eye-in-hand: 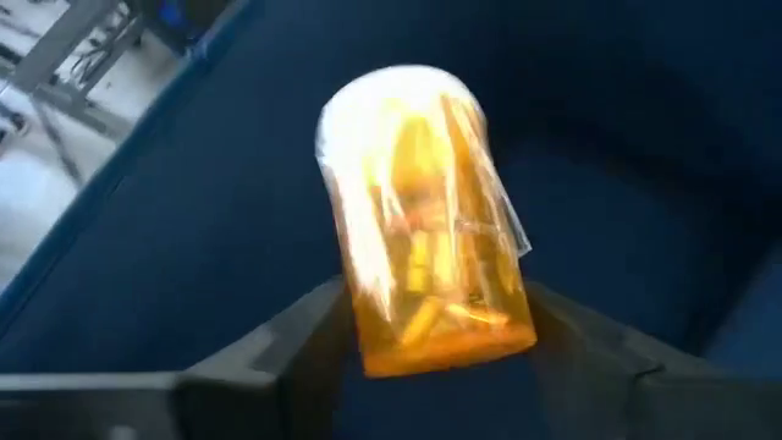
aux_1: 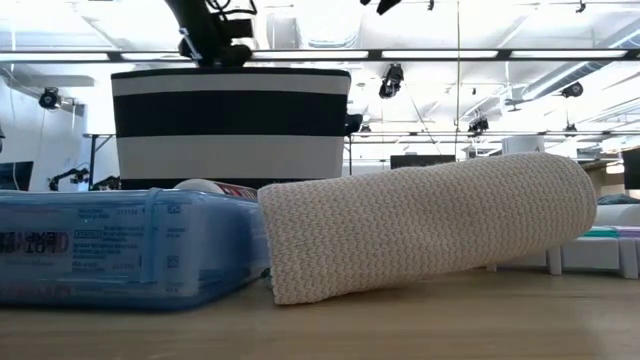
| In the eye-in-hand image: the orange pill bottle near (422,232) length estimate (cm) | 8 |
